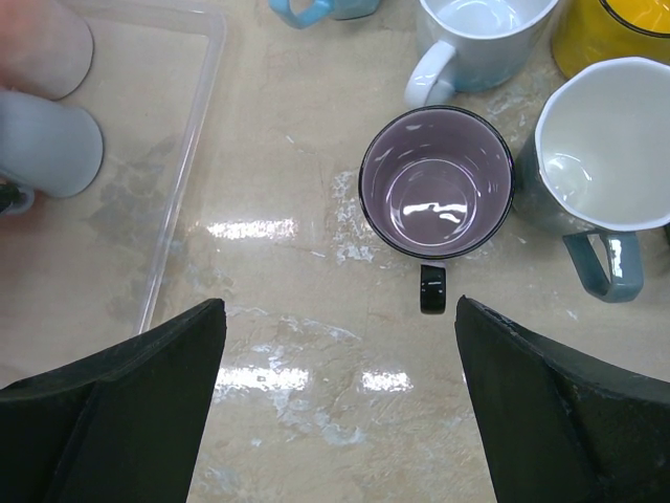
**Of the two upright gridlines in a rule-of-thirds overlay, which one, left or right, is closer to the mug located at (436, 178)?**
right

**If pixels are streamed from the bottom row upward, does the mug arrive after the dark handle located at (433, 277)?**
yes

**Turning the photo upside down by spinning it 180 degrees, on which side would the mug appear, left or right?**
left

**Treating the image as a 2D array with row 0 at the bottom, is the mug in a higher-numbered row than the dark handle?**
yes

